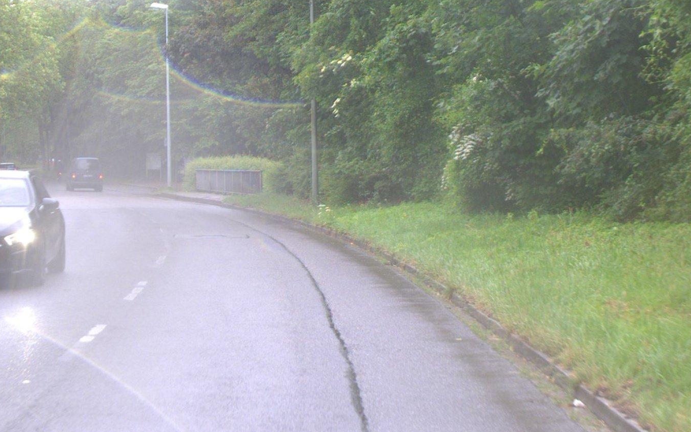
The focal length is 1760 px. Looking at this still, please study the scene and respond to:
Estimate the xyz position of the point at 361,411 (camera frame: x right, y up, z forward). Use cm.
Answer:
(10, -118, 1069)

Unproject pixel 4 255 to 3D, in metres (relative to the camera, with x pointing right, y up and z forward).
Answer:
(-4.15, -0.48, 21.34)

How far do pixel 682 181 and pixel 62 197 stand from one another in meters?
9.00

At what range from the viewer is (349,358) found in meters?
13.5

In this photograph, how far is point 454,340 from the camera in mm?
14624

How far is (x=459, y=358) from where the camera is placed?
43.8ft

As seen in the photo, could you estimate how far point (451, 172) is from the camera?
3950cm

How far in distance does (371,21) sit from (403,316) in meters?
25.8

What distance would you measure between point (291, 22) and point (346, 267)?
30066mm

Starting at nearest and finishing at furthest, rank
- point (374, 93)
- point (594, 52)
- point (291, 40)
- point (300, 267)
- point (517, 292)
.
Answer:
point (517, 292) < point (300, 267) < point (594, 52) < point (374, 93) < point (291, 40)

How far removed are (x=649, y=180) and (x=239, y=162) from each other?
182ft

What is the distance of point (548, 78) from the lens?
1168 inches

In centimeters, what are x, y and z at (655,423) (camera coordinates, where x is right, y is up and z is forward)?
(165, -110, 943)

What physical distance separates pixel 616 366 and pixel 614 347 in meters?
0.36

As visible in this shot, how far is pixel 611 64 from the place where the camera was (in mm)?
25557

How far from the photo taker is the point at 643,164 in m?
28.0

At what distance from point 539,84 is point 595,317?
17708 millimetres

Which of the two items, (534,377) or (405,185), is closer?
(534,377)

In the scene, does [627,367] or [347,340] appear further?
[347,340]

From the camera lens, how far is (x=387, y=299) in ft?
61.3

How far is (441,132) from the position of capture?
39.8m

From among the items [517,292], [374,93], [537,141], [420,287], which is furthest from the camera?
[374,93]

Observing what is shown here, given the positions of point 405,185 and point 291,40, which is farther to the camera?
point 291,40
